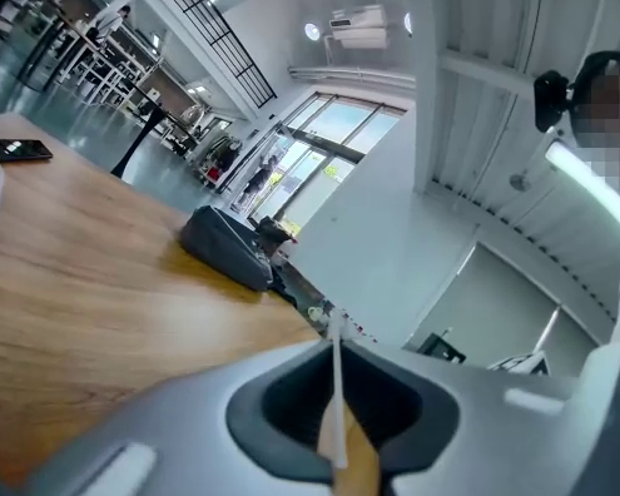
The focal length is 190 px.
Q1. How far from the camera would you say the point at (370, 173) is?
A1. ~122.7 inches.

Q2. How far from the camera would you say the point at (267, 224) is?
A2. ~132.4 inches.

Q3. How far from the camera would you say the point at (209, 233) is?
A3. ~20.0 inches.

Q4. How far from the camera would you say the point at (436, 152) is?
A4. ~74.8 inches.

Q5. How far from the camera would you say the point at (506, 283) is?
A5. ~72.8 inches.

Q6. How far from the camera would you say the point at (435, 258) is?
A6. ~90.5 inches.

